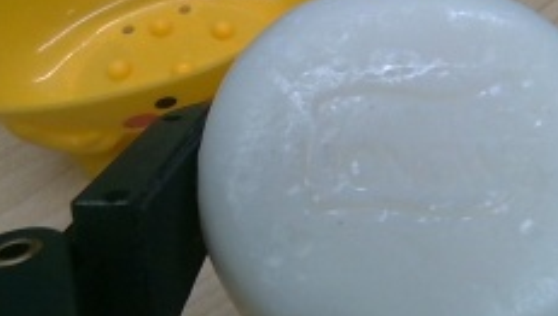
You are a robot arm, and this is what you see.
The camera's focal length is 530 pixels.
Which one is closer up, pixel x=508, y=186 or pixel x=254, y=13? Pixel x=508, y=186
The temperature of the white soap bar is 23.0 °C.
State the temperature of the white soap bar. 23.0 °C
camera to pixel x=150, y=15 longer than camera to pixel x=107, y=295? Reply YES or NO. YES
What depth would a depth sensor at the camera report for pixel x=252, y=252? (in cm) 7.1 centimeters
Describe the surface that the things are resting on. A light wood-look surface
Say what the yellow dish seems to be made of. The yellow dish seems to be made of plastic.
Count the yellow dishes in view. There is one yellow dish.
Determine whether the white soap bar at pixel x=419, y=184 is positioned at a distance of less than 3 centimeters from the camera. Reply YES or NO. NO
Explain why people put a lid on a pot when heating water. A lid traps heat and steam, so the water boils faster.
